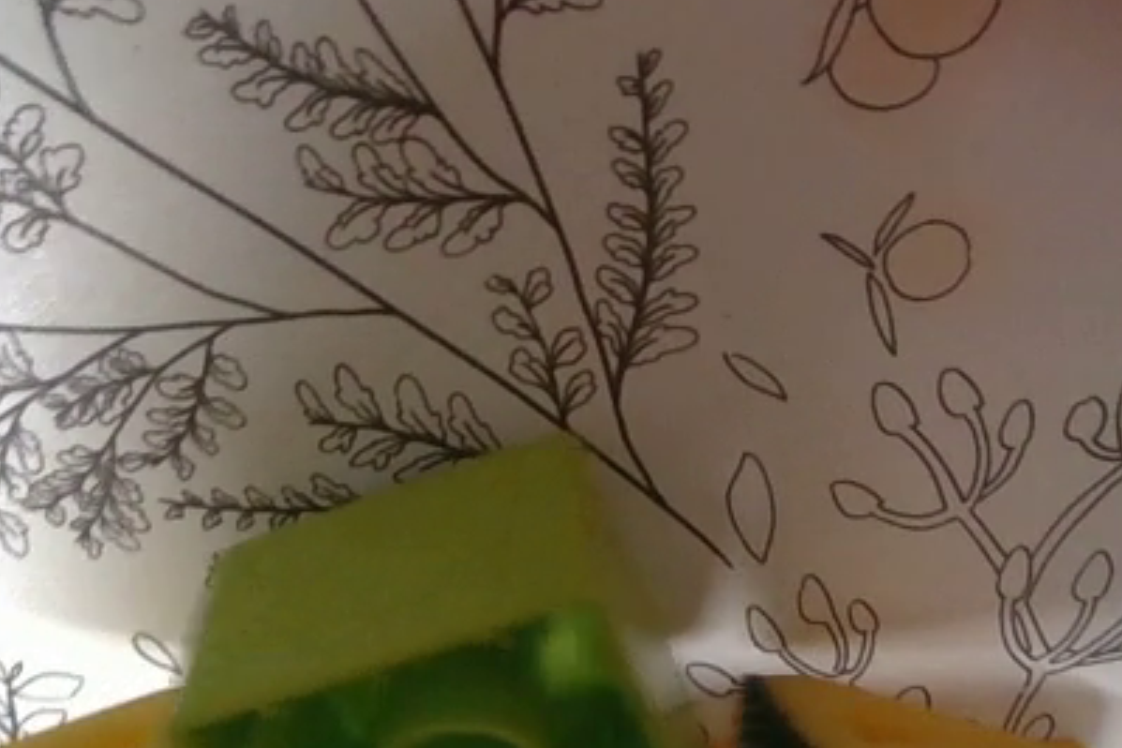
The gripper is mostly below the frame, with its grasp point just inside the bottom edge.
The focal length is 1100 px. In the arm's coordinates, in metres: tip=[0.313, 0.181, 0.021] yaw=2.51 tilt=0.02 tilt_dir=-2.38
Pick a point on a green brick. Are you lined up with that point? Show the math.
Green brick: pixel (431, 715)
Spot straight below the gripper: (494, 732)
Offset right in the image ≈ -0.004 m
Offset up in the image ≈ 0.014 m
Image right, in the arm's axes = (cos(yaw), sin(yaw)) = (cos(2.51), sin(2.51)) = (-0.807, 0.590)
Image up, in the arm's axes = (-sin(yaw), cos(yaw)) = (-0.590, -0.807)
Move = offset right · image right + offset up · image up = -0.004 · (-0.807, 0.590) + 0.014 · (-0.590, -0.807) = (-0.005, -0.014) m
Goal = tip + move = (0.313, 0.181) + (-0.005, -0.014) = (0.308, 0.167) m
Length of the move = √((-0.005)² + (-0.014)²) = 0.015 m
Lined up (within 0.02 m)? 0.015 < 0.02, so yes
